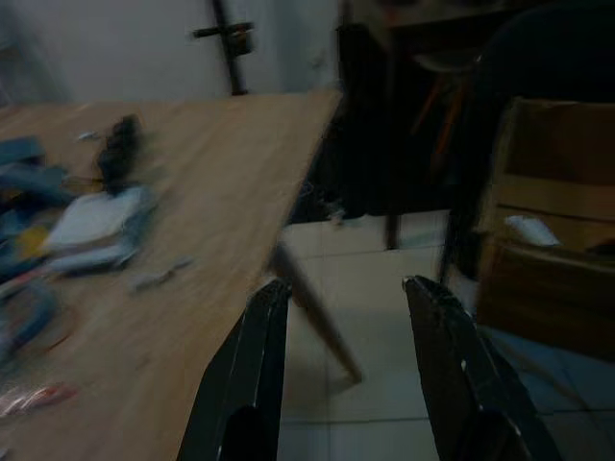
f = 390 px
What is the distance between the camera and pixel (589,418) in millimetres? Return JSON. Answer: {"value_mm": 807}
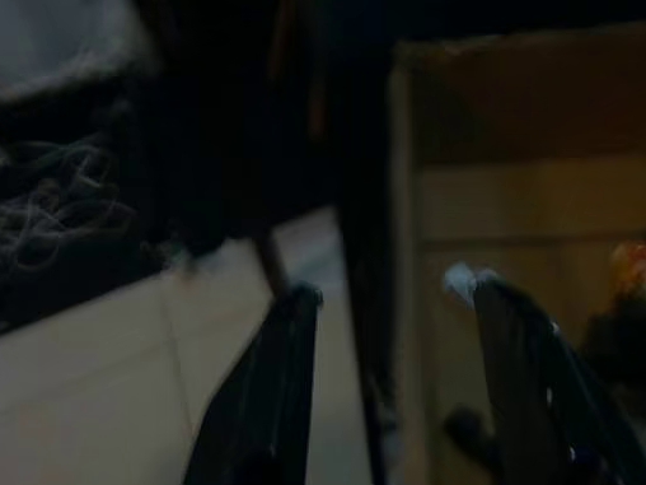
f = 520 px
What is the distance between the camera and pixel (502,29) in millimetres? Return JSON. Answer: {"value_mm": 514}
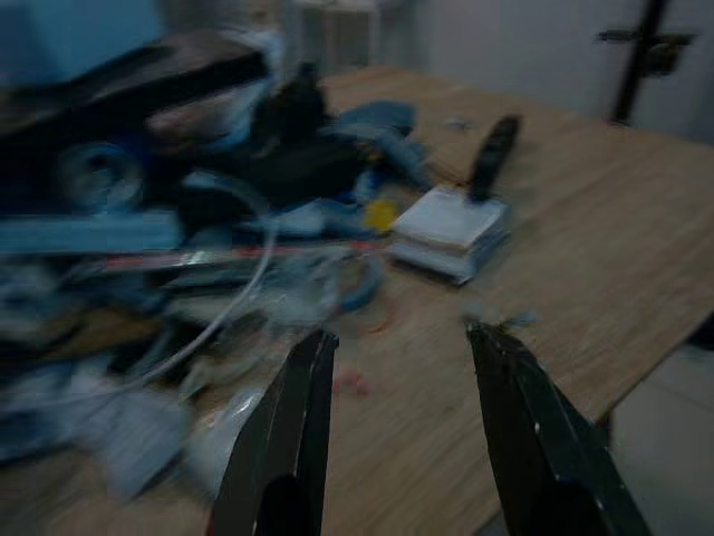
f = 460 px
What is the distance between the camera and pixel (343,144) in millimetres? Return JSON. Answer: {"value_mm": 404}
